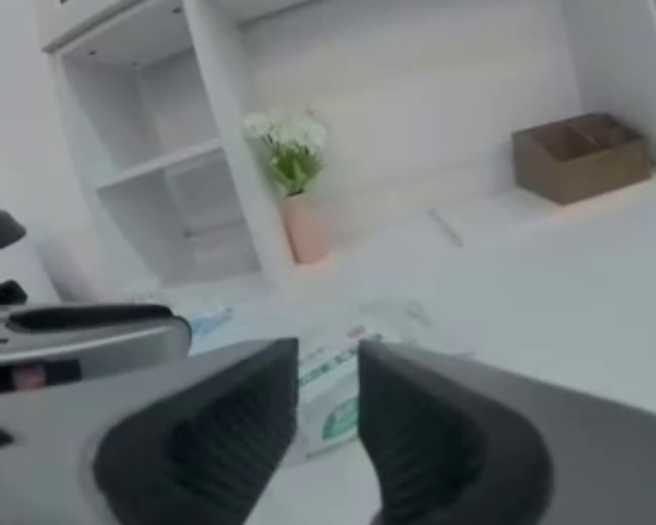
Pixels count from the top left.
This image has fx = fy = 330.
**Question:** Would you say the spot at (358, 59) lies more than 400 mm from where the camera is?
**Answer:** Yes

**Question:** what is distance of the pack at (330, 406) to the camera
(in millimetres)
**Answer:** About 235 mm

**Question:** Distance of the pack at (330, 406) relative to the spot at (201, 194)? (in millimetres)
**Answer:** About 590 mm

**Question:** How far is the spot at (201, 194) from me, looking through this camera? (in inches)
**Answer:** About 27 in

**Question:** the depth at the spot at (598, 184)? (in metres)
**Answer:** About 0.43 m

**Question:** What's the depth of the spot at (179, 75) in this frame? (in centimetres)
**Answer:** About 59 cm

